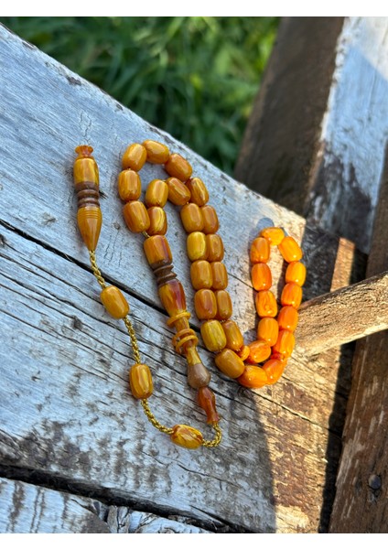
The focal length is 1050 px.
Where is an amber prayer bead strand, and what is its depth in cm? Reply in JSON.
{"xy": [117, 298], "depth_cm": 40.7}
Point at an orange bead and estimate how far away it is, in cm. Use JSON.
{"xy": [114, 302], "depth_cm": 40.6}
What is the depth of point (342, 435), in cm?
46.0
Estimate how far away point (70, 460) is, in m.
0.381
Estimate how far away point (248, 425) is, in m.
0.433
